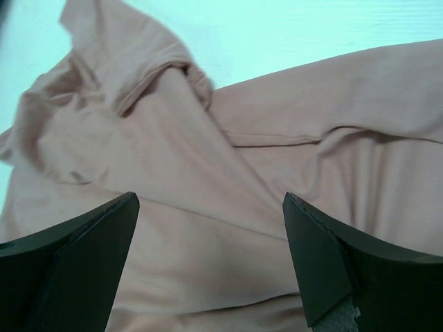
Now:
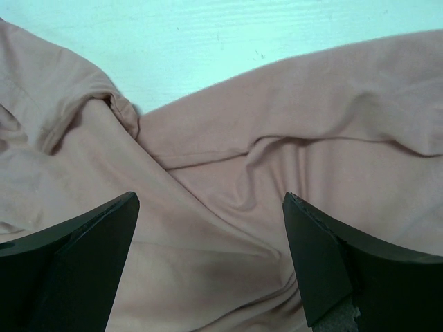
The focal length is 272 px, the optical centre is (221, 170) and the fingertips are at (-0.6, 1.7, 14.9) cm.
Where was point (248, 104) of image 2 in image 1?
[329, 90]
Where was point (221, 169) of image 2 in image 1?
[289, 154]
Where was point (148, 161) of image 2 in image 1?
[215, 135]
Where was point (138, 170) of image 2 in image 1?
[205, 143]
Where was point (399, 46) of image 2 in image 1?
out of view
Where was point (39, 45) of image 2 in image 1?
[126, 12]
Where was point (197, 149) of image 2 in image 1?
[267, 131]
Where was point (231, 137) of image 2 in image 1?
[305, 123]
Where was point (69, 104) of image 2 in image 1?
[149, 70]
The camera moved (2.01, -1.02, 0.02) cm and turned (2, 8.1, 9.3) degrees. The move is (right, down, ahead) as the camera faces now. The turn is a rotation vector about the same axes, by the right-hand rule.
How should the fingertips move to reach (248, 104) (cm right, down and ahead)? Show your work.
In image 1: (329, 90)
Lens distortion: small
With the camera's turn undone = (329, 90) rotated by (-2, -8.1, -9.3) degrees = (273, 91)
Shift in x = 273 − 248 = 25 px
Pixels from centre = 273 − 221 = 52 px
Depth = (focal length × move right − pixels from centre × move ahead) / shift = (272 × 2.01 − 52 × 0.02) / 25 = (546.72 − 1.04) / 25 = 545.68 / 25 = 21.8 cm
Right of the camera = (x − centre x) × depth / focal length = (248 − 221) × 21.8 / 272 = 2.2 cm
Down from the camera = (y − centre y) × depth / focal length = (104 − 170) × 21.8 / 272 = -5.3 cm
Offset = (right, down, depth) − fingertips = (2.2, -5.3, 21.8) − (-0.6, 1.7, 14.9) = (2.8, -7.0, 6.9) cm
Between the fingers? no
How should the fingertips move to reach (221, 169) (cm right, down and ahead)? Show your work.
In image 1: (289, 154)
Lens distortion: small
With the camera's turn undone = (289, 154) rotated by (-2, -8.1, -9.3) degrees = (247, 156)
Shift in x = 247 − 221 = 26 px
Pixels from centre = 247 − 221 = 26 px
Depth = (focal length × move right − pixels from centre × move ahead) / shift = (272 × 2.01 − 26 × 0.02) / 26 = (546.72 − 0.52) / 26 = 546.2 / 26 = 21.0 cm
Right of the camera = (x − centre x) × depth / focal length = (221 − 221) × 21.0 / 272 = 0.0 cm
Down from the camera = (y − centre y) × depth / focal length = (169 − 170) × 21.0 / 272 = -0.1 cm
Offset = (right, down, depth) − fingertips = (0.0, -0.1, 21.0) − (-0.6, 1.7, 14.9) = (0.6, -1.8, 6.1) cm
Between the fingers? no
